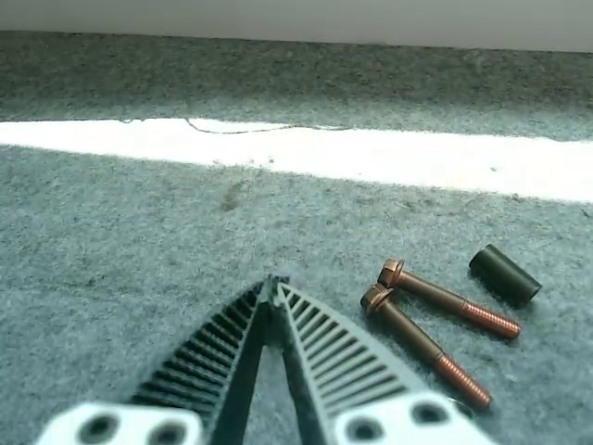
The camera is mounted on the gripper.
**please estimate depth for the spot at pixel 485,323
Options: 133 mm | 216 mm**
216 mm

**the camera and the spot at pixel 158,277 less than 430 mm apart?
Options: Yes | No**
Yes

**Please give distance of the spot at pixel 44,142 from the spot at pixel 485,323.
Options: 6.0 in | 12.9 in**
12.9 in

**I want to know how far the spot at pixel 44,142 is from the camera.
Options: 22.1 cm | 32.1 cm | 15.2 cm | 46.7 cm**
32.1 cm

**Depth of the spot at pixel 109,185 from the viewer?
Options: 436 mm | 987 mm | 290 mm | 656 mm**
290 mm

